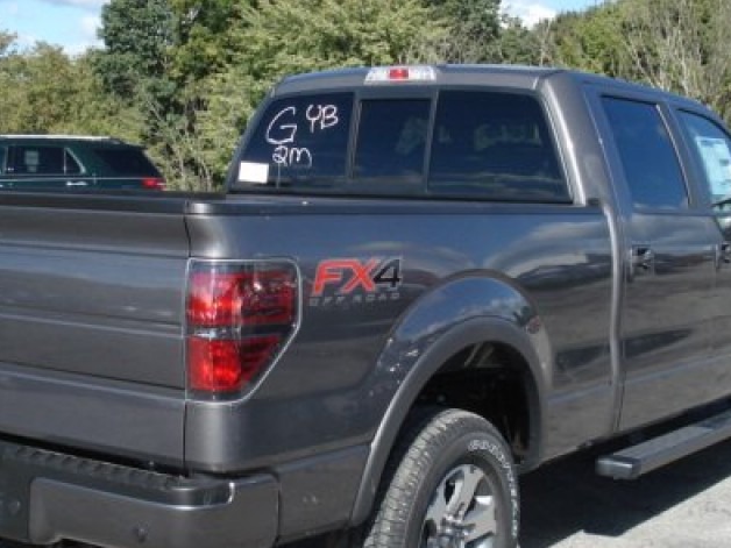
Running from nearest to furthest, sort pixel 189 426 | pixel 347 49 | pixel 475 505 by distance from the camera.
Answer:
pixel 189 426 → pixel 475 505 → pixel 347 49

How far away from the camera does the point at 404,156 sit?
5339 millimetres

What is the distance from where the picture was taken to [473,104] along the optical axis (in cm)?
525

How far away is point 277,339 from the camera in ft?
10.9

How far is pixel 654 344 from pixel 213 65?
3980cm

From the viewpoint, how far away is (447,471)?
3993mm

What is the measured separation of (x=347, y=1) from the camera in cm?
2534

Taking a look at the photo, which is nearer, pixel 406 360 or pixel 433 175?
pixel 406 360

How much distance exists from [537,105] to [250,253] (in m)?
2.22

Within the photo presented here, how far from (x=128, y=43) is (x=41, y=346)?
150 ft

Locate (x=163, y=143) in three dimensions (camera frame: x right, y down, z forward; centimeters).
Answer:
(-584, -377, 3471)

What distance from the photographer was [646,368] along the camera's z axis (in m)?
5.21

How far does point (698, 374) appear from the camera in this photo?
5.69m

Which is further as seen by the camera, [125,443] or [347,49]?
[347,49]

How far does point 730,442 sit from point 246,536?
5189 millimetres

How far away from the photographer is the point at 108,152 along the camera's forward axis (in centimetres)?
1598

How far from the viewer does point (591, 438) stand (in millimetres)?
4894

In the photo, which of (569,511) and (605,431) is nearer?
(605,431)

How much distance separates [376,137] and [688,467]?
3.03m

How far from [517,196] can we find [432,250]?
1275 millimetres

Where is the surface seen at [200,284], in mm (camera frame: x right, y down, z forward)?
(-439, 28, 3195)

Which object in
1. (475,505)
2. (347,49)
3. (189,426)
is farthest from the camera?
(347,49)

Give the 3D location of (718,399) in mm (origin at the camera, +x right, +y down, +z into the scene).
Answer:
(1761, 628, 6079)
